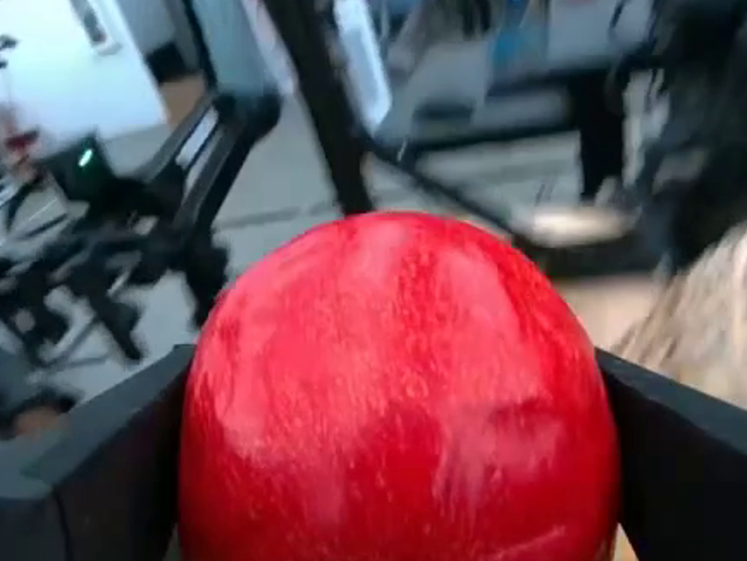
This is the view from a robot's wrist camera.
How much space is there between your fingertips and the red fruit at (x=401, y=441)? 0.04 meters.
